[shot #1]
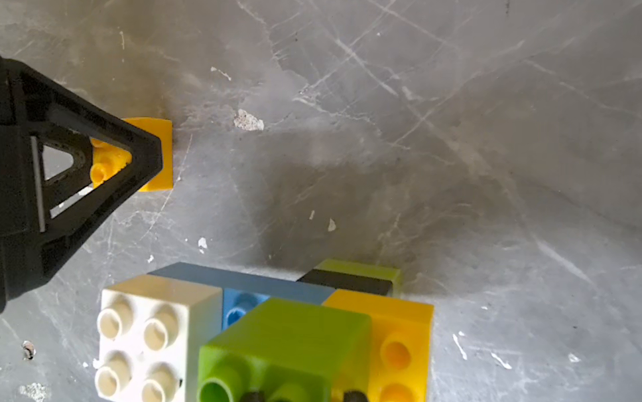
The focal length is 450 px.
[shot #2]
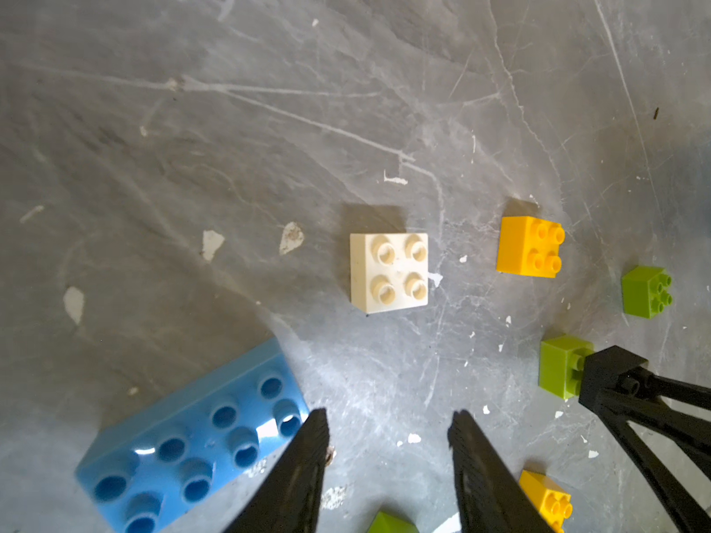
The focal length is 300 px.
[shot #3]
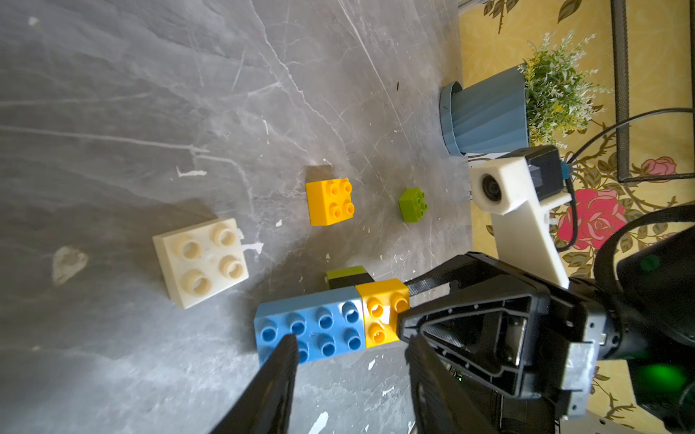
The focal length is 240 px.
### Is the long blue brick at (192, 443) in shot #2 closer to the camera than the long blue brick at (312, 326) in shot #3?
Yes.

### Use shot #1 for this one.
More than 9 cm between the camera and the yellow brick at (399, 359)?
Yes.

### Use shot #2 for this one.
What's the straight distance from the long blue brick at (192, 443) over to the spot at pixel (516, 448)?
19.9 cm.

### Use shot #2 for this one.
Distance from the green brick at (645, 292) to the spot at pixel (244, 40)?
31.1 cm.

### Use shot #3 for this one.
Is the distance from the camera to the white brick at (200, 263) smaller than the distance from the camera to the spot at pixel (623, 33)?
Yes.

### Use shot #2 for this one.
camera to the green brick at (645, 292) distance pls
21.8 cm.

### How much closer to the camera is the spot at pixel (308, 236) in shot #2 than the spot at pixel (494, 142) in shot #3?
28.8 cm.

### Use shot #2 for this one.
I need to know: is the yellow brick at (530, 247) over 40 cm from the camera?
No.

